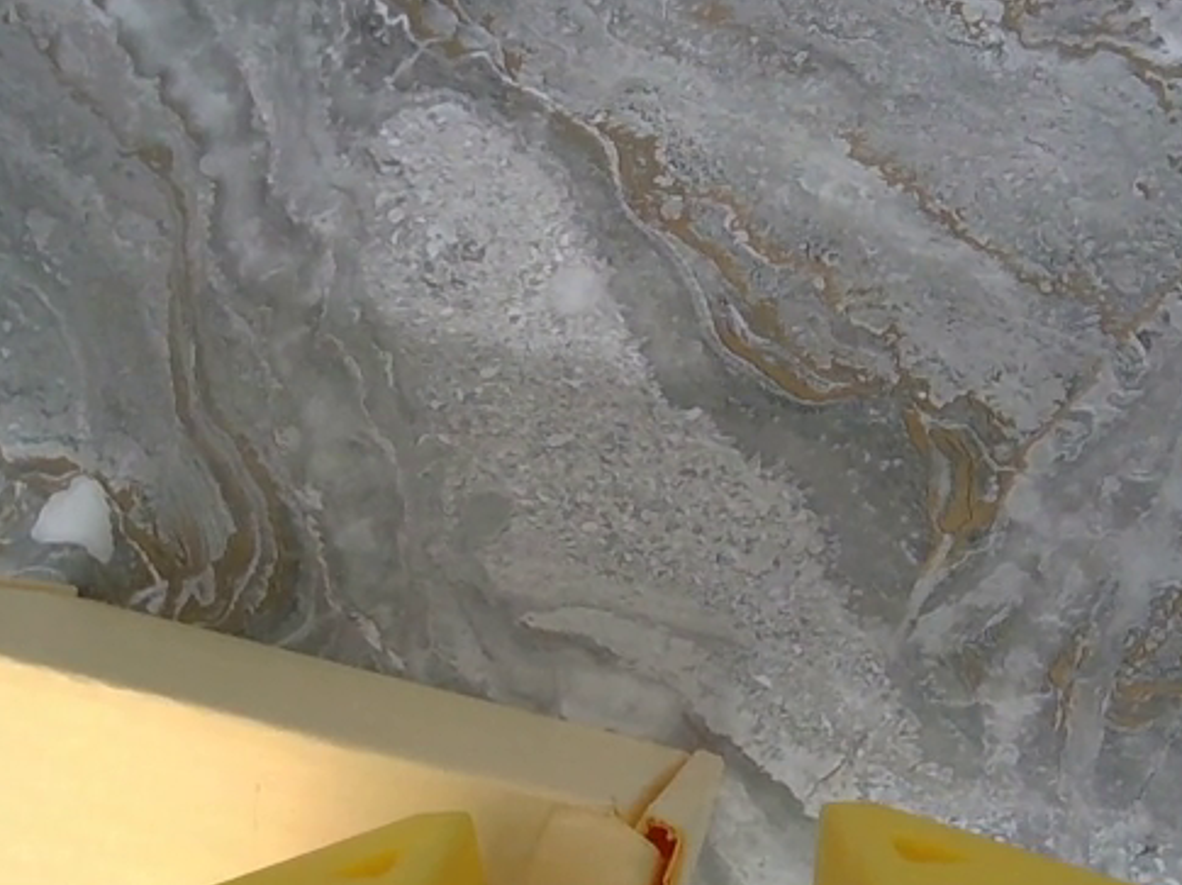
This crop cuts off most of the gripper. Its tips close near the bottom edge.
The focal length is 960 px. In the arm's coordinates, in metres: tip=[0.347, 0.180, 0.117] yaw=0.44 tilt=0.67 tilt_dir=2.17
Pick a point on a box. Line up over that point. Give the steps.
Box: pixel (98, 761)
Going straight down, the gripper lands at: (648, 852)
Offset right in the picture ≈ -0.063 m
Offset up in the picture ≈ 0.010 m
Picture right, in the arm's axes = (cos(yaw), sin(yaw)) = (cos(0.44), sin(0.44)) = (0.905, 0.426)
Picture up, in the arm's axes = (-sin(yaw), cos(yaw)) = (-0.426, 0.905)
Move = offset right · picture right + offset up · picture up = -0.063 · (0.905, 0.426) + 0.010 · (-0.426, 0.905) = (-0.061, -0.018) m
Goal = tip + move = (0.347, 0.180) + (-0.061, -0.018) = (0.286, 0.162) m
Distance to move = √((-0.061)² + (-0.018)²) = 0.064 m
Lined up before the move (within 0.02 m)? 0.064 ≥ 0.02, so no
